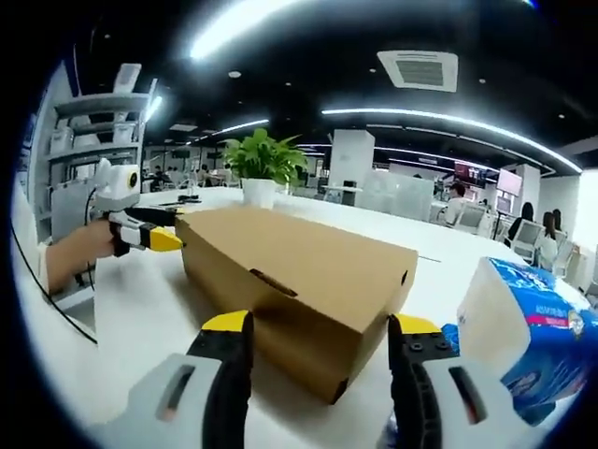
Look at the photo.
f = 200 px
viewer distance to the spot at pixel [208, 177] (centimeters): 473.3
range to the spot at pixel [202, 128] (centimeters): 458.3
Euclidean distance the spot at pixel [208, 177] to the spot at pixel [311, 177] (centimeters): 299.7
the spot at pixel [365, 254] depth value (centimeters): 16.3
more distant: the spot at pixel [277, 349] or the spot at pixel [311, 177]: spot at pixel [311, 177]
